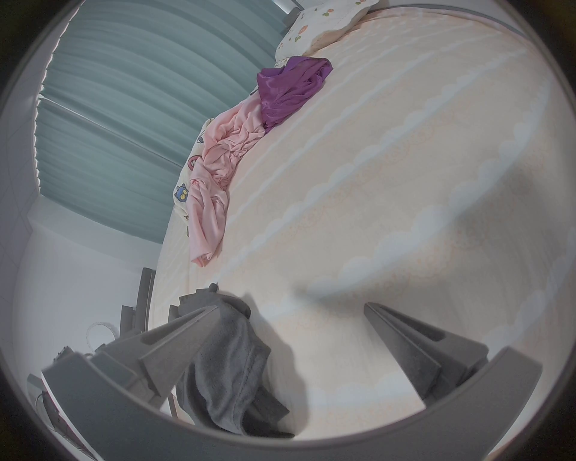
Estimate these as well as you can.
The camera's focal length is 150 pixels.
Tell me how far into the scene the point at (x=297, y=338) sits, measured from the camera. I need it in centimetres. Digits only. 10.6
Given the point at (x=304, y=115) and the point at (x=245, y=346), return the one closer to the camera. point at (x=245, y=346)
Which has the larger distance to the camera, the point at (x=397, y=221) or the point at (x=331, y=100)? point at (x=331, y=100)
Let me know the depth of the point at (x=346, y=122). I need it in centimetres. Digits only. 14.3
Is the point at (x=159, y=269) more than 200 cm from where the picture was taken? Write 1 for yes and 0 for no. 0
